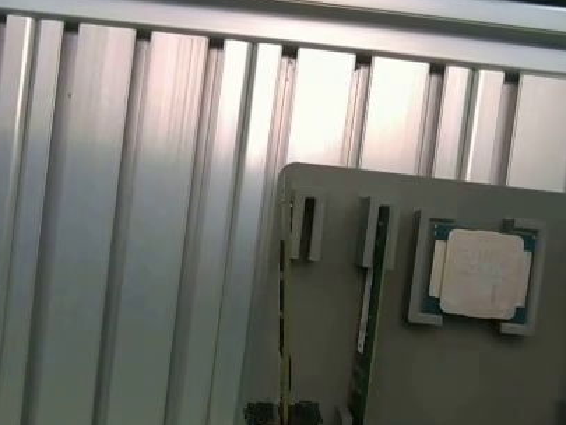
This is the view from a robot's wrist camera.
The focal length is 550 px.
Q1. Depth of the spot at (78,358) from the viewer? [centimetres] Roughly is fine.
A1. approximately 29 cm

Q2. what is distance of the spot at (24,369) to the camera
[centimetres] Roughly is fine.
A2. approximately 29 cm

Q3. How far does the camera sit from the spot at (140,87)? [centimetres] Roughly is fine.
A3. approximately 30 cm

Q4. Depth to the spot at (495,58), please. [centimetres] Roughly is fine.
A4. approximately 31 cm

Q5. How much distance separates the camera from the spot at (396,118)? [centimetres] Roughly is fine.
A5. approximately 30 cm

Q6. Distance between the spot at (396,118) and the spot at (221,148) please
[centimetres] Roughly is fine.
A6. approximately 10 cm

